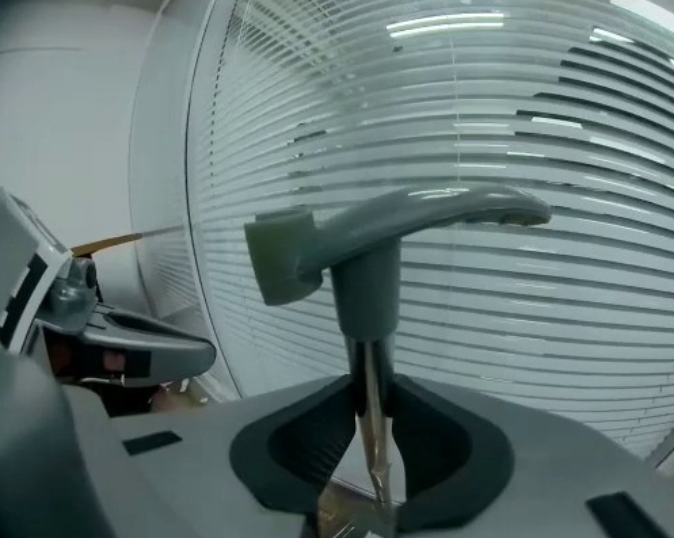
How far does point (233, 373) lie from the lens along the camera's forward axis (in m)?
0.561

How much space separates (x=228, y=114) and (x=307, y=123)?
0.634 ft

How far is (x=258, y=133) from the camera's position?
0.885 ft

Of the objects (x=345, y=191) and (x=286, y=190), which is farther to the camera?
(x=286, y=190)

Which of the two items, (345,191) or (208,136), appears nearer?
(345,191)

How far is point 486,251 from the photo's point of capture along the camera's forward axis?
6.10 inches

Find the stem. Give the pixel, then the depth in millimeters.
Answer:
[369,407], 88 millimeters

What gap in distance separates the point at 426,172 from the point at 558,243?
13.8cm

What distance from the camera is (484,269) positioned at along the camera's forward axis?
0.521ft

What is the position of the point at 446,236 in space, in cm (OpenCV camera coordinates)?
(10.2, -3.2, 17.3)

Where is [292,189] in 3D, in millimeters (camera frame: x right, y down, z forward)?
(-59, -103, 260)

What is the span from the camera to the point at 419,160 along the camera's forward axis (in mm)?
169

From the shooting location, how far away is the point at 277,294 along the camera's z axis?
69mm

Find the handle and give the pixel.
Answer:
(389, 231)

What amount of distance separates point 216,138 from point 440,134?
38.1cm

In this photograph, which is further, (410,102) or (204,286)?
(204,286)

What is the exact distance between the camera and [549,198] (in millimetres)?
112

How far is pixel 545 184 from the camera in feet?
0.366

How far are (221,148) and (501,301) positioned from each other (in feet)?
1.545
